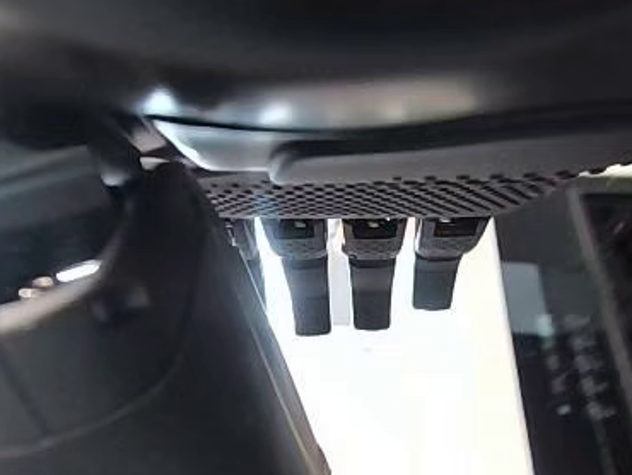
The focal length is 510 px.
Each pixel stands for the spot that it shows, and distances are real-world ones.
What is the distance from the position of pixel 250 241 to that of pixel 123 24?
95mm

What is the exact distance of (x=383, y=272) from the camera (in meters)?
0.15

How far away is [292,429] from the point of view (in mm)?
67

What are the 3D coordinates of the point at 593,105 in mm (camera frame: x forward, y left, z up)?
(56, -30, 14)

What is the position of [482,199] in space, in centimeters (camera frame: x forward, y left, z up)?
(9.2, -3.0, 0.7)

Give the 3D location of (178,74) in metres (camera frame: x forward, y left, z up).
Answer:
(0.053, 0.013, 0.016)

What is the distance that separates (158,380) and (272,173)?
29mm

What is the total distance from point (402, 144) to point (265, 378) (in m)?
0.03

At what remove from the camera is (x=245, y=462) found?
0.196ft

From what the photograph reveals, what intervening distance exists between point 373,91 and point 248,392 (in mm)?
37

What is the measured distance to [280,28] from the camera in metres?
0.05

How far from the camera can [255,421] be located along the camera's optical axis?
2.39 inches

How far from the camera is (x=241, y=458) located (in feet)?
0.19

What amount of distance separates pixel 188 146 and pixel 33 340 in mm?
27

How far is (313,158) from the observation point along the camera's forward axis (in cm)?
6.4

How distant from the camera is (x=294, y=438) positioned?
0.07 metres

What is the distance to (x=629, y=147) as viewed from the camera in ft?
0.20

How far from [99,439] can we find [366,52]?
4.6cm
